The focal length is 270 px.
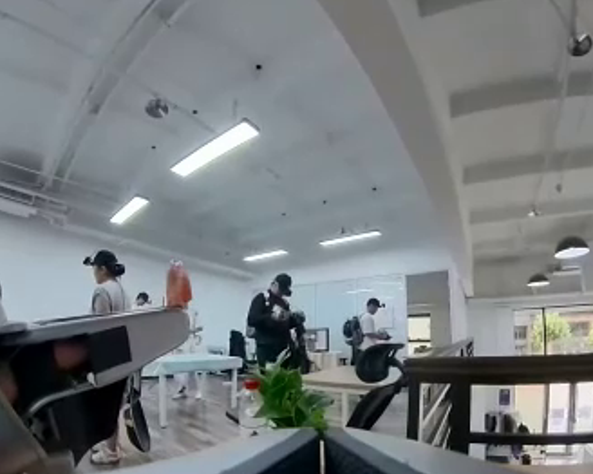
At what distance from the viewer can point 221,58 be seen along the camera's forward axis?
8.487 feet

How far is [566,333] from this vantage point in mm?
4466

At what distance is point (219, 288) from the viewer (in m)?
6.194

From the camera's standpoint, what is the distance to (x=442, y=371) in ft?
2.174

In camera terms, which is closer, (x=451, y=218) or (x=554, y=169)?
(x=451, y=218)

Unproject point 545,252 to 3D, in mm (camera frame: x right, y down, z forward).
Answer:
(6111, 93, 5263)

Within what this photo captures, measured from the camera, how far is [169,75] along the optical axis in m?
2.706

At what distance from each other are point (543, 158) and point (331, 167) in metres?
3.319

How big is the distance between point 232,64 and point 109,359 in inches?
125.46

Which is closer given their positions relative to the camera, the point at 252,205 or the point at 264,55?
the point at 264,55

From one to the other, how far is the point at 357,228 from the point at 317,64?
3.880m

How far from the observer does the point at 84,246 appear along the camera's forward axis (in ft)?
15.705

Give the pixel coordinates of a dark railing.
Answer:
(586, 366)

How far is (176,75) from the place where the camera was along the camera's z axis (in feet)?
8.937

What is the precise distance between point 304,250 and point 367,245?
146.3 cm

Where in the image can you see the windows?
(559, 328)

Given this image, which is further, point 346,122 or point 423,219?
point 423,219

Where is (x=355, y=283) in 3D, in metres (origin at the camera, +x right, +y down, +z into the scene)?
(1.235, 0.950, 5.573)

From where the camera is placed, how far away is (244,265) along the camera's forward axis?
6.499 meters
